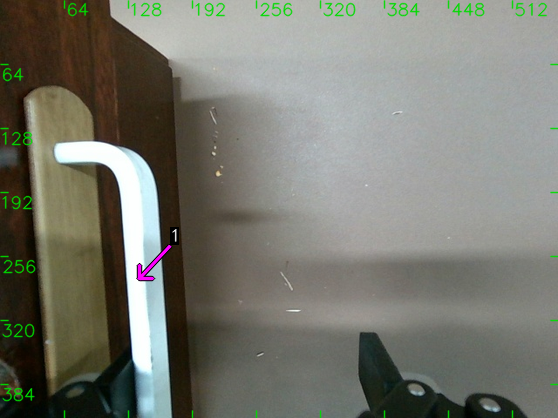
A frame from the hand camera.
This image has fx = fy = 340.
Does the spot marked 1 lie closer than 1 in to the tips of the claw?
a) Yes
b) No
b
